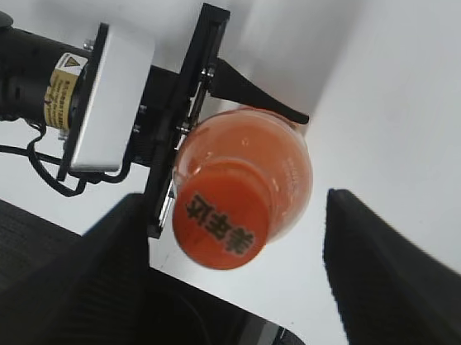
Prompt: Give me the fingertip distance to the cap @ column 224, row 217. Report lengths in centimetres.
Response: 0.6

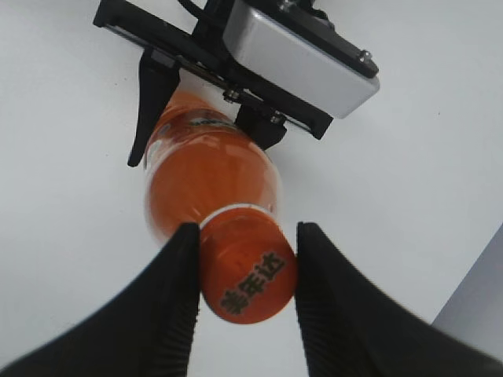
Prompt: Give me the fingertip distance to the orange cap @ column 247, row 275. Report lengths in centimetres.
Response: 1.2

